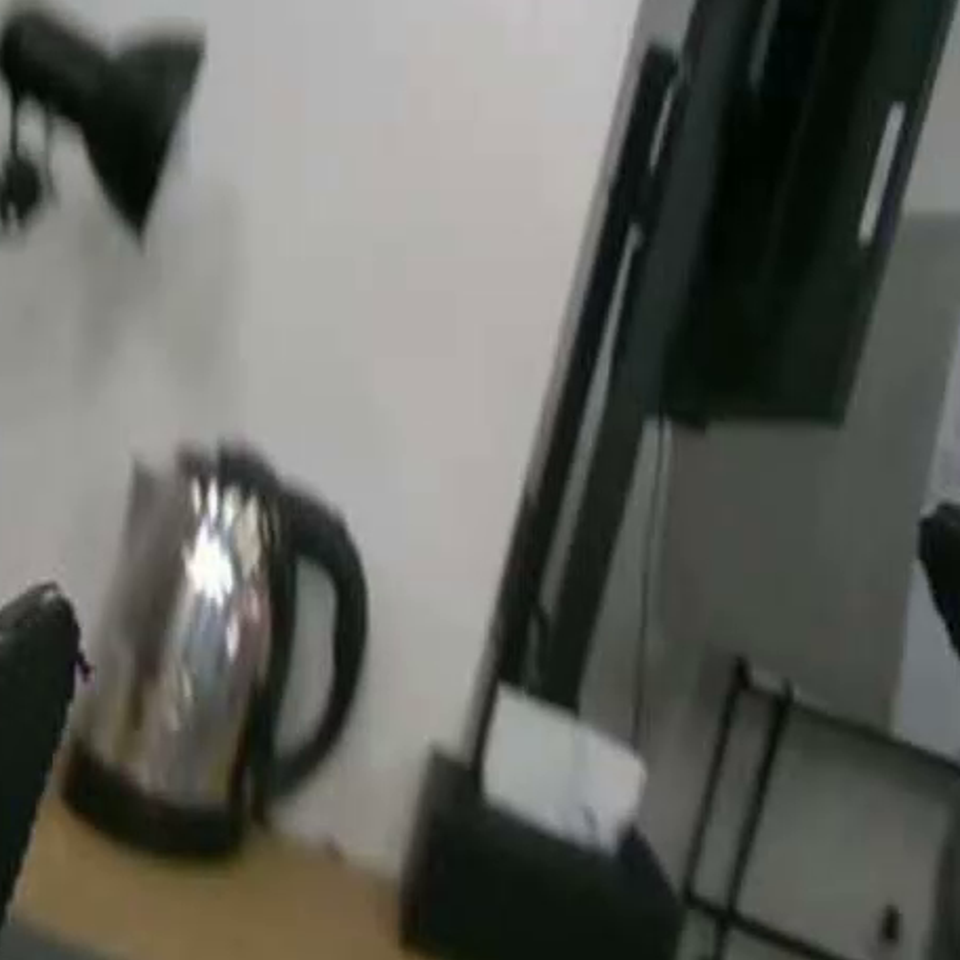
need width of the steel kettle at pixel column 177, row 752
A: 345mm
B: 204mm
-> B
